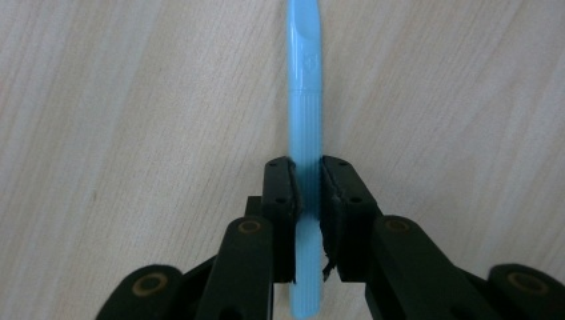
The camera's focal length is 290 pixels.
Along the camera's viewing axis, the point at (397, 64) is 10.6 centimeters out.
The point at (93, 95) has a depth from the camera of 10.7 centimeters.
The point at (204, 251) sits 11.6 centimeters from the camera.
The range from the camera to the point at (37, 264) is 11.5 centimeters.
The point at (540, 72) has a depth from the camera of 10.7 centimeters.
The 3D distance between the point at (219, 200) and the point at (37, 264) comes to 7.8 centimeters.
